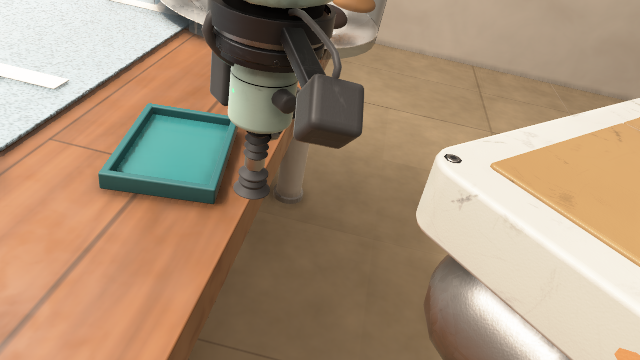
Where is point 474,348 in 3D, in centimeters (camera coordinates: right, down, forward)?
(4.7, 5.1, 14.5)

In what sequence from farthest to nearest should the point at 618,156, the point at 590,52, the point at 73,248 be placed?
the point at 590,52
the point at 73,248
the point at 618,156

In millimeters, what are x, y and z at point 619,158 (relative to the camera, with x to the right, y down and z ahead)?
(101, -7, 163)

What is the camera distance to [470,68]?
10.972ft

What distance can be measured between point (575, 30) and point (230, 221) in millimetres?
3405

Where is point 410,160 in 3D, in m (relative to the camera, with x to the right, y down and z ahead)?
(0.400, -0.086, 2.130)

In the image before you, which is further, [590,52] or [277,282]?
[590,52]

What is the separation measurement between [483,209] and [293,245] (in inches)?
56.34

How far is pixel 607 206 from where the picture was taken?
13.5 cm

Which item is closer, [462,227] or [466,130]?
[462,227]

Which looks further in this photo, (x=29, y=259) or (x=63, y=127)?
(x=63, y=127)

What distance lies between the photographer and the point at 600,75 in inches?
129.64

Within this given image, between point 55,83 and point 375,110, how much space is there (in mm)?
2032

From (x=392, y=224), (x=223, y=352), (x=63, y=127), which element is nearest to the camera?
(x=63, y=127)

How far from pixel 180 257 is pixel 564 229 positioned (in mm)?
325

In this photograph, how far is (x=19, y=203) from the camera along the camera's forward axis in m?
0.412

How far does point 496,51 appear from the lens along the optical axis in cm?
332.5

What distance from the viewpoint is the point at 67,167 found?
0.464 meters

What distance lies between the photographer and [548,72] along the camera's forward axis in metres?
3.340

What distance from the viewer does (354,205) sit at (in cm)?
178.0

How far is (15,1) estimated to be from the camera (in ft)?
2.569

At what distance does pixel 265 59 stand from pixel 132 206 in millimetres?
249

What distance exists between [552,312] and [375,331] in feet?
4.122
